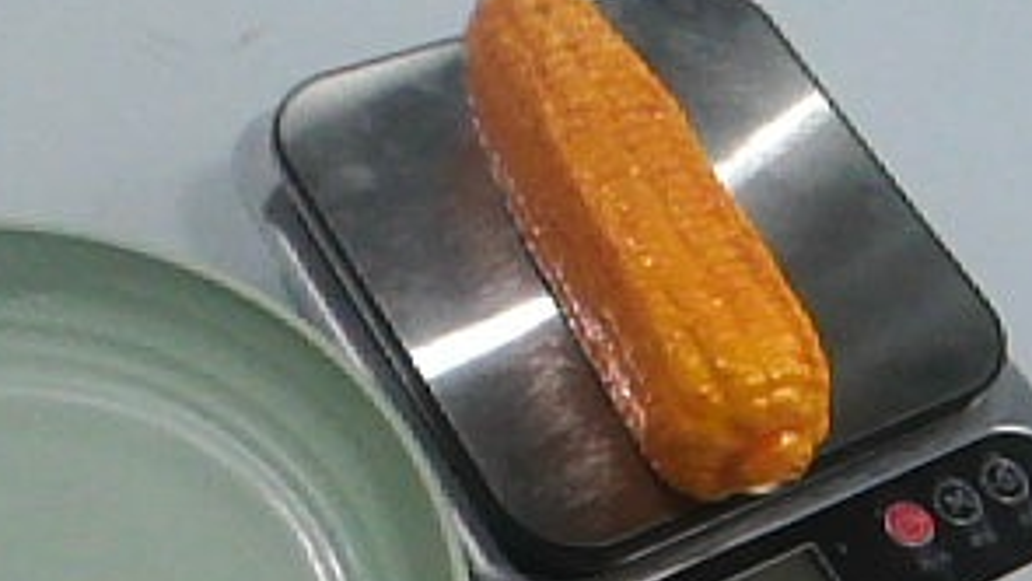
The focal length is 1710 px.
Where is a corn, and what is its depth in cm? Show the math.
Pixel: (683, 309)
Endpoints: (555, 286), (723, 186)
Span in pixels = √((723 − 555)² + (286 − 186)²) = 196 px
Real span ≈ 4.1 cm
Depth = focal length × real span / span in pixels = 1710 × 4.1 / 196 = 35.8 cm
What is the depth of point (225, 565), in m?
0.366
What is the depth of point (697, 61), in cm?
43.5
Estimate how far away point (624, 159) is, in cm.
36.0
